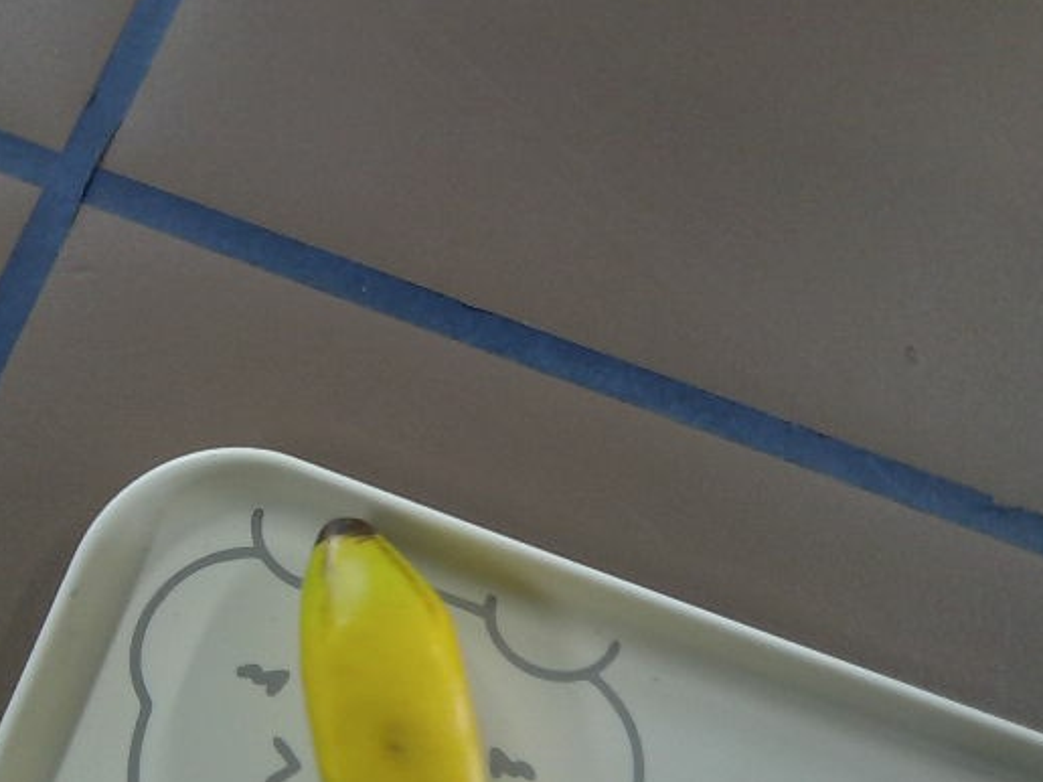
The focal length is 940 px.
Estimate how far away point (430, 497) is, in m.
0.213
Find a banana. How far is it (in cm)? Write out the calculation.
Pixel: (385, 691)
Edge pixels: (314, 748), (475, 720)
Size in the image = √((475 - 314)² + (748 - 720)²) = 163 px
True size ≈ 3.0 cm
Depth = focal length · true size / size in the image = 940 · 3.0 / 163 = 17.3 cm
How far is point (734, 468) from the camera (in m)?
0.221
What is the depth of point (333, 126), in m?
0.231
